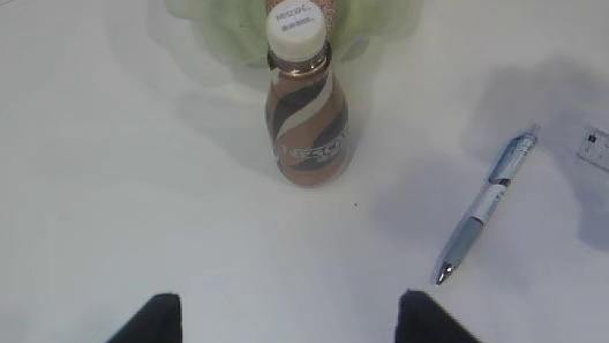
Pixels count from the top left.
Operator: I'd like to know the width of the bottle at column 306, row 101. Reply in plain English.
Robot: The span of the bottle at column 306, row 101 from edge to edge is 47 mm.
